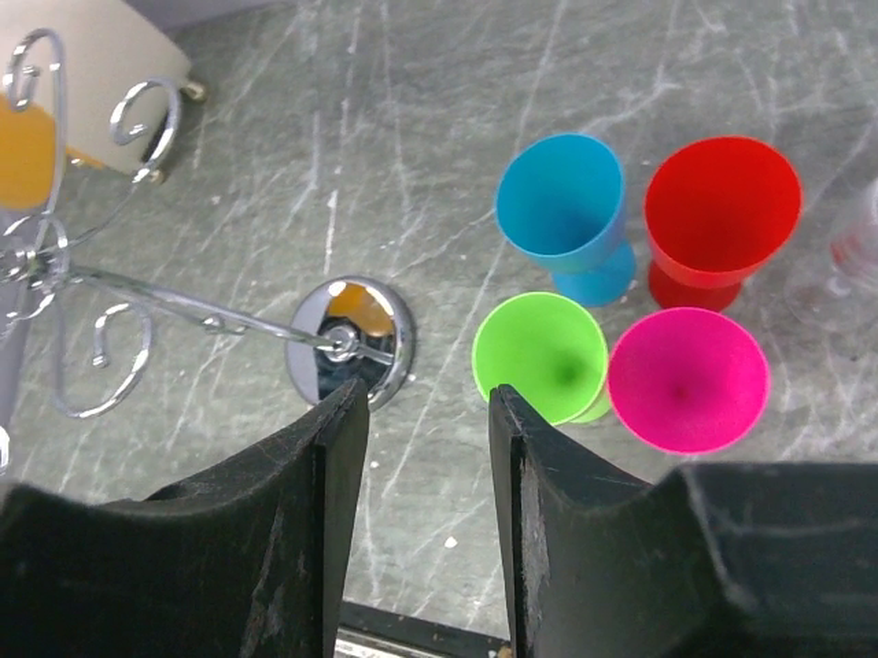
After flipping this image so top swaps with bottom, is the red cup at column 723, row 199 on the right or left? right
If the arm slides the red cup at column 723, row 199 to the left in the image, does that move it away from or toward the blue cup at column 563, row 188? toward
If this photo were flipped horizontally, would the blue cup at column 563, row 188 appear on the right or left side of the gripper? left
